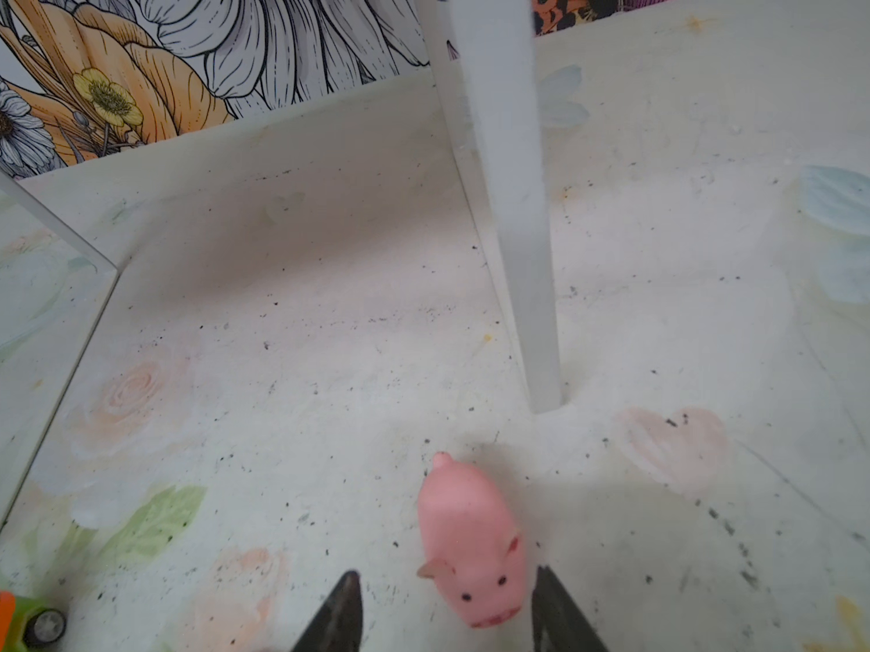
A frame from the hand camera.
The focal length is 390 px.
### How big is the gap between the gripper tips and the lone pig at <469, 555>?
2.4 cm

